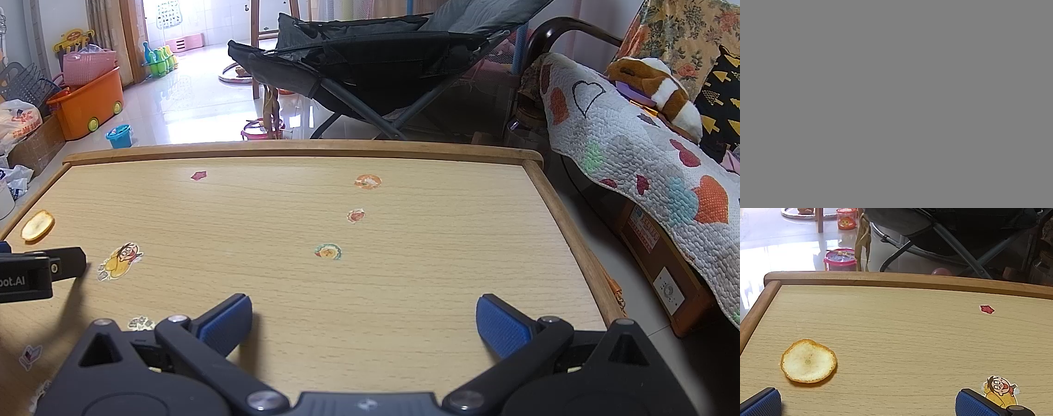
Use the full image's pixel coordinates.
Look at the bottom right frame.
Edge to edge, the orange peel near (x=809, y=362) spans 4cm.
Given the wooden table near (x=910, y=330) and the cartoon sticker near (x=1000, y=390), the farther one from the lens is the wooden table.
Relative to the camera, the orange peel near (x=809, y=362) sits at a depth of 19cm.
